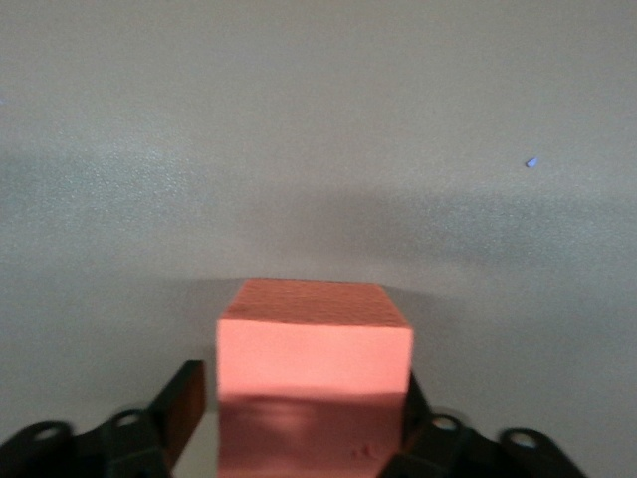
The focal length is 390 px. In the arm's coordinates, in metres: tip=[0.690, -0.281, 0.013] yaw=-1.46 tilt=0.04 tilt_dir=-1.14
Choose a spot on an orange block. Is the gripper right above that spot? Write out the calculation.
Orange block: pixel (315, 354)
Going straight down, the gripper lands at: (297, 389)
Offset right in the image: about 0.008 m
Offset up in the image: about 0.031 m
Image right, in the arm's axes = (cos(yaw), sin(yaw)) = (cos(-1.46), sin(-1.46)) = (0.111, -0.994)
Image up, in the arm's axes = (-sin(yaw), cos(yaw)) = (0.994, 0.111)
Move = offset right * image right + offset up * image up = 0.008 * (0.111, -0.994) + 0.031 * (0.994, 0.111) = (0.032, -0.005) m
Goal = tip + move = (0.690, -0.281) + (0.032, -0.005) = (0.722, -0.286) m
Length of the move = sqrt(0.032^2 + (-0.005)^2) = 0.032 m
Lined up (within 0.02 m)? 0.032 >= 0.02, so no
